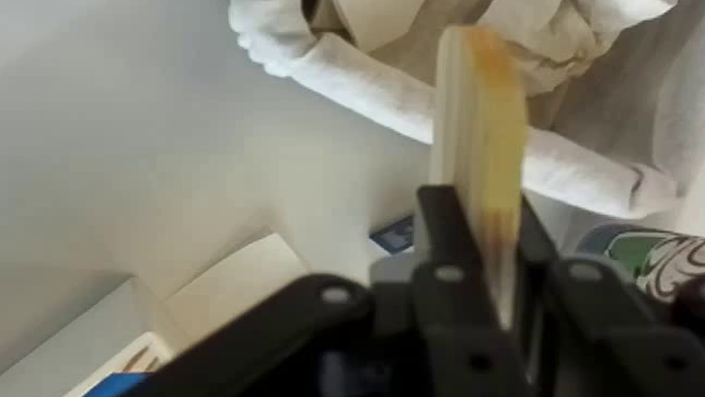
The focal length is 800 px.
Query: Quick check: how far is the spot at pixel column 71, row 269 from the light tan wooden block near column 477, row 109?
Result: About 8.6 inches.
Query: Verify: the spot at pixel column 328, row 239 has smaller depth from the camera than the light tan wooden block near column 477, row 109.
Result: No.
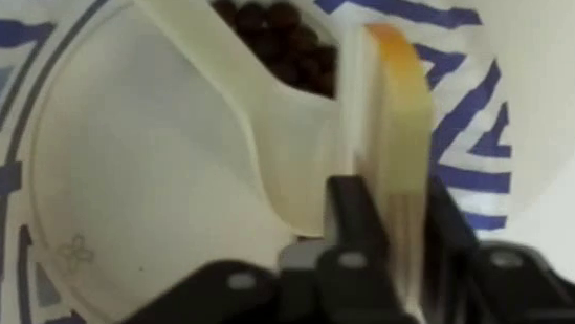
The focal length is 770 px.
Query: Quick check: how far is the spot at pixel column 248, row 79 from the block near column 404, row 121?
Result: About 1.8 inches.
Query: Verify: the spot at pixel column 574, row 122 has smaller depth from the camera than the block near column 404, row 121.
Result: No.
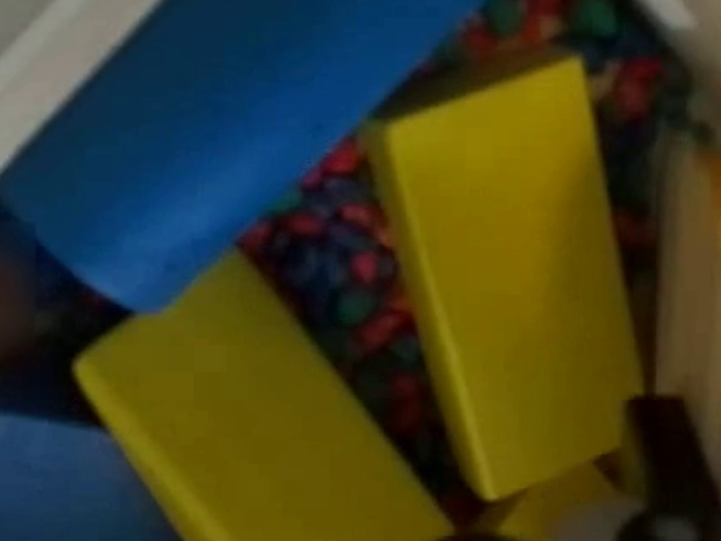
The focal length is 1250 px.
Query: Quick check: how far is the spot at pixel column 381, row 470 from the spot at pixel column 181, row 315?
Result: About 1.4 inches.
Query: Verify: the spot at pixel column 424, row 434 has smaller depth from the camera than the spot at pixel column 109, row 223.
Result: No.
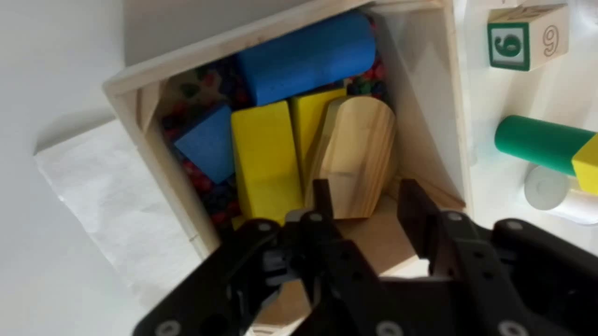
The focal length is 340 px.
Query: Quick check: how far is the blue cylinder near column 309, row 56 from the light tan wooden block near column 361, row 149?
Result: About 2.4 inches.
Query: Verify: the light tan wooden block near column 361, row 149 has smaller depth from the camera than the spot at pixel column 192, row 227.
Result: No.
